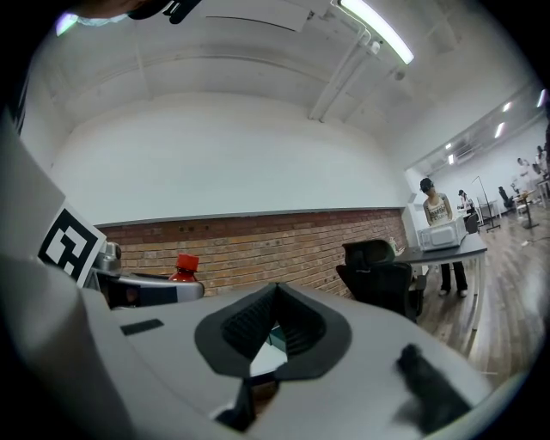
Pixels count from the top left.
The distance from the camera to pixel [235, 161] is 38.9 inches.
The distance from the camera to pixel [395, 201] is 68.5 inches.
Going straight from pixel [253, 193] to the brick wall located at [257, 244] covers 15.4 inches.
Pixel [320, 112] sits 57.7 inches from the camera.
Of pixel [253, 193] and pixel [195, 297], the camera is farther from pixel [253, 193].
